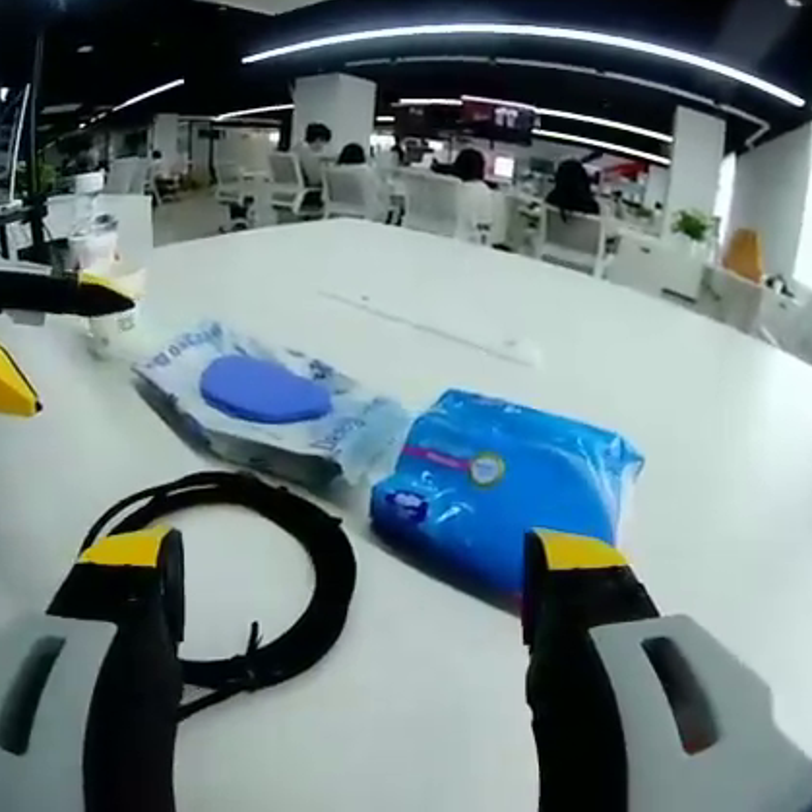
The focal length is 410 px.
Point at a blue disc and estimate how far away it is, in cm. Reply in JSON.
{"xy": [250, 390], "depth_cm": 29.8}
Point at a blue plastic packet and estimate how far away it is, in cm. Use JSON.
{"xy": [491, 471], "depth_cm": 18.7}
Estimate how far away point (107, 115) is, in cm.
439.5
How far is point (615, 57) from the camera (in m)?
3.072
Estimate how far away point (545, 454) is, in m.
0.179
